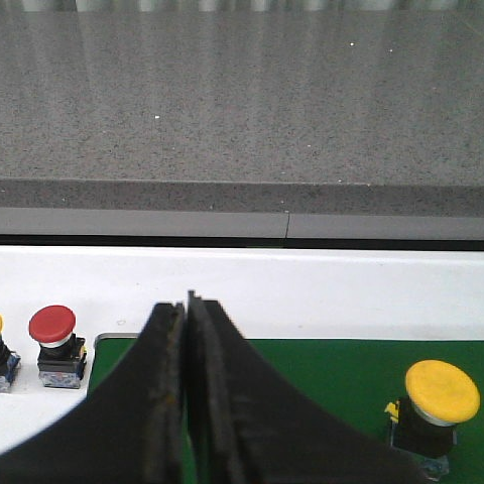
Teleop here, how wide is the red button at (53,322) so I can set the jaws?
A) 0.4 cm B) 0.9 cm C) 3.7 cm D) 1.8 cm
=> C
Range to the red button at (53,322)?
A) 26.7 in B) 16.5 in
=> B
